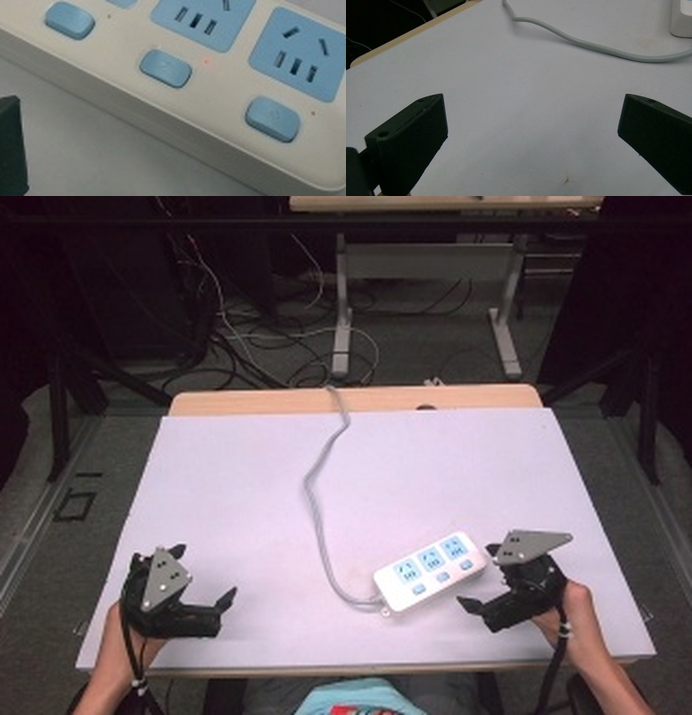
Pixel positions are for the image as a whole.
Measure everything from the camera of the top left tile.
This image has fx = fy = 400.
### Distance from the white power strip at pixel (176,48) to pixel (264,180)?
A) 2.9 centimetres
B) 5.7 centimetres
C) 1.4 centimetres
B)

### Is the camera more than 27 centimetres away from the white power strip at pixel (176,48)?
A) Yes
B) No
B)

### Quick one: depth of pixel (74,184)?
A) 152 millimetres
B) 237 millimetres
A)

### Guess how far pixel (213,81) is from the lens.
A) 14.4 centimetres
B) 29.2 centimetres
A)

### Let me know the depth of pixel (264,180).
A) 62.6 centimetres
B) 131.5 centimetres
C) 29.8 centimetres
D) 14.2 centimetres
D)

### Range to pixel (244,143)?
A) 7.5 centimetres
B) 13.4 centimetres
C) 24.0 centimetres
B)

